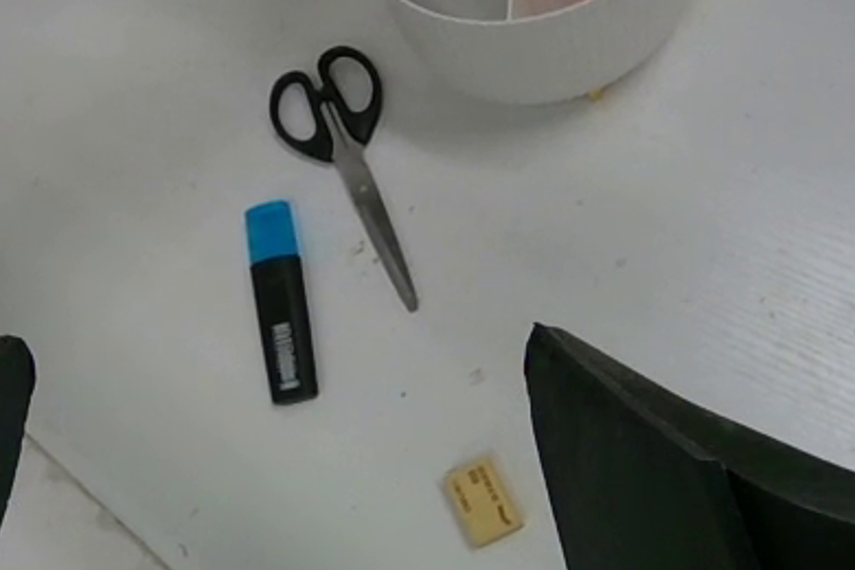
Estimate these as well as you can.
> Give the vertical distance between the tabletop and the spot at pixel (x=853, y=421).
It's 0.0 cm up.
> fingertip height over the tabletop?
The tips are 26.2 cm up.
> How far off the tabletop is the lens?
It's 39.6 cm up.
